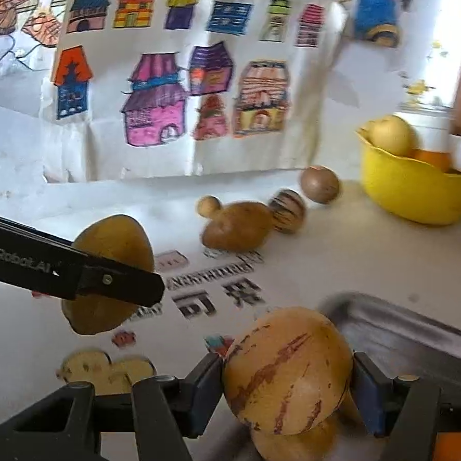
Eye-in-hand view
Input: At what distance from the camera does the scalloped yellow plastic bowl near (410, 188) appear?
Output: ~0.477 m
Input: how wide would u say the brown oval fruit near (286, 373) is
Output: ~0.046 m
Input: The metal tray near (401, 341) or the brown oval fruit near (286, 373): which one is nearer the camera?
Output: The brown oval fruit
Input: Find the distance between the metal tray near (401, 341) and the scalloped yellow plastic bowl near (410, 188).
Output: ~0.235 m
